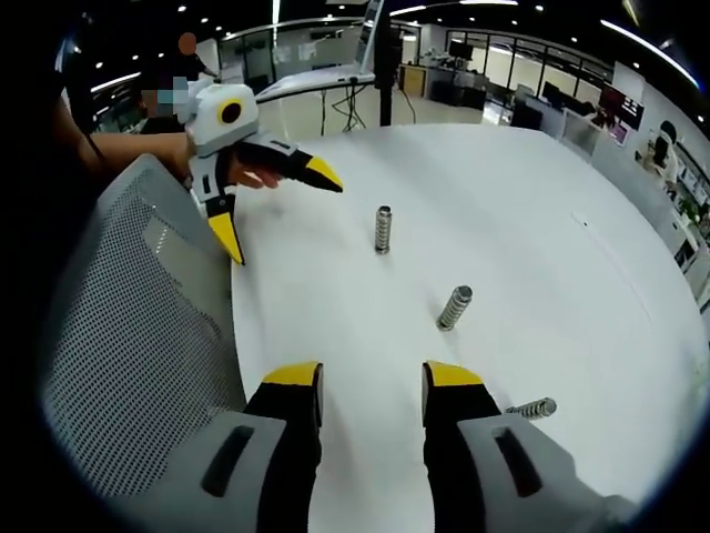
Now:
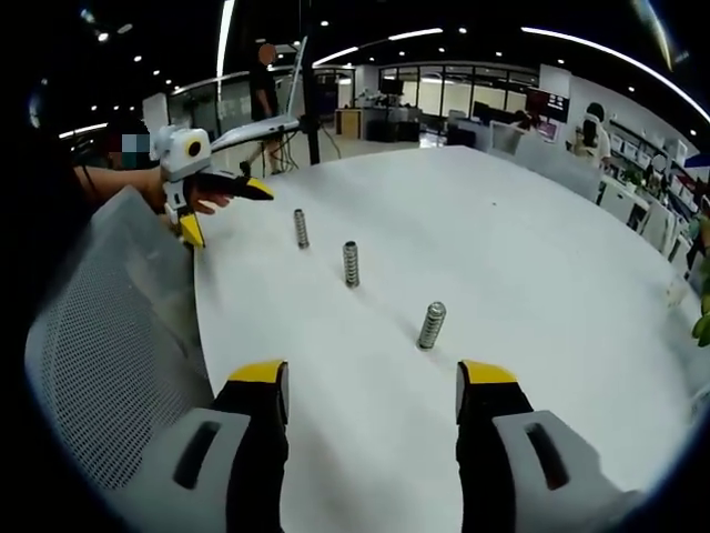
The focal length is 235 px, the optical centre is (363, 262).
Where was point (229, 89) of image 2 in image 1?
[285, 36]
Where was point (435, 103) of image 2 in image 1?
[503, 75]
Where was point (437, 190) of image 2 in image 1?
[529, 189]
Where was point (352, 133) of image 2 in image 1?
[415, 91]
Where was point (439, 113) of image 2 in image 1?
[507, 85]
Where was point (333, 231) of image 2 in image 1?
[417, 230]
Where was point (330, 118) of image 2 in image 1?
[396, 74]
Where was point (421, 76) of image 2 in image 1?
[490, 44]
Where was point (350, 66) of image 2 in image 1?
[416, 23]
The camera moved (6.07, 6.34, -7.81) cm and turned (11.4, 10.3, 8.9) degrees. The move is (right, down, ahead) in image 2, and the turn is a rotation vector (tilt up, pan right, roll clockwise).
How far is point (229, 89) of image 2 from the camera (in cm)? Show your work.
Match in image 1: (285, 36)
Lens distortion: too large to triangulate
Estimated depth ≈ 354.8 cm
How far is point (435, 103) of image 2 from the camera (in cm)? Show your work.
Match in image 1: (503, 75)
Lens distortion: too large to triangulate
Estimated depth ≈ 464.2 cm
